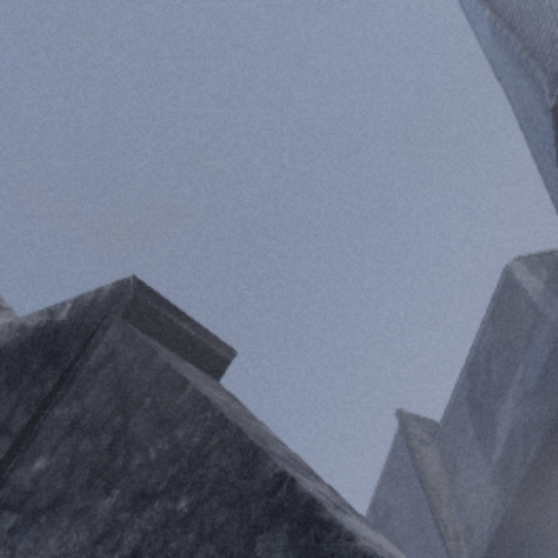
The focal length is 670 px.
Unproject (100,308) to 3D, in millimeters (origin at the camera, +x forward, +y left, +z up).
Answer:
(2589, 672, -135)

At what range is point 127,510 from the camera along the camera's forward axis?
2.08 m

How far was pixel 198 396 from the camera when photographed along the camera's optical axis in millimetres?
2140

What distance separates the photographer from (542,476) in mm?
13725

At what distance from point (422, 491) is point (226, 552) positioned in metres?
18.1

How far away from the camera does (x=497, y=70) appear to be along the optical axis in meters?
12.3

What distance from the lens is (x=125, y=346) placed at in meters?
2.42

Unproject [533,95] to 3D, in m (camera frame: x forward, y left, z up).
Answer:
(10.29, -3.60, 2.42)

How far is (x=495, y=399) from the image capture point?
1654cm

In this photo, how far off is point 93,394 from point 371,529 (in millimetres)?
1099

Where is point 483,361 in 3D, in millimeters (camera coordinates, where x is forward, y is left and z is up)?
(18167, -5549, -2342)

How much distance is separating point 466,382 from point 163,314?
57.7ft

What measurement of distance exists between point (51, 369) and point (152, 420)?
23.7 inches

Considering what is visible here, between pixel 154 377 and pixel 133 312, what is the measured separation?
0.35m

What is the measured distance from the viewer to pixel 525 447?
14.2 metres

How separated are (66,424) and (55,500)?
28cm

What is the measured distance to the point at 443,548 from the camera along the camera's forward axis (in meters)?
16.3

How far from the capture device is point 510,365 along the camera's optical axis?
16269 millimetres
